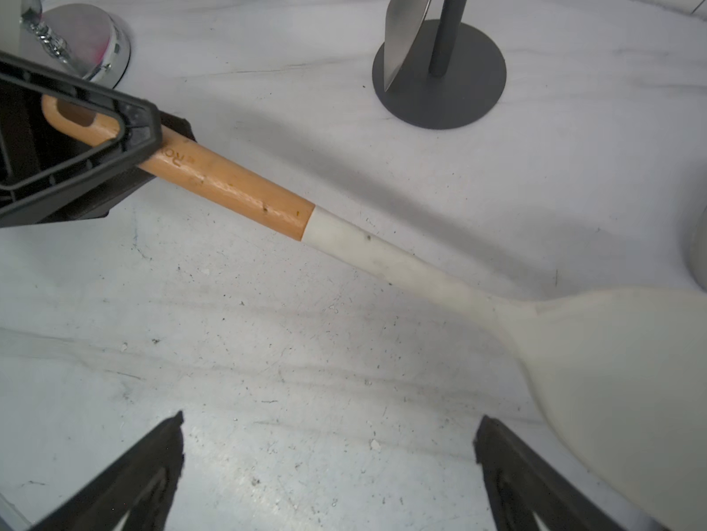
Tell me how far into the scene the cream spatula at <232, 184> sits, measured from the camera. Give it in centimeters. Around 12cm
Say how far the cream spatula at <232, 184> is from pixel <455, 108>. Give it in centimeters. Around 27cm
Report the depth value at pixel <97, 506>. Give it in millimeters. Around 58mm
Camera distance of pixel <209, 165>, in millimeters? Around 122mm
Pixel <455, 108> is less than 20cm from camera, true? No
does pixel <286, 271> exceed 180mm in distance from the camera Yes
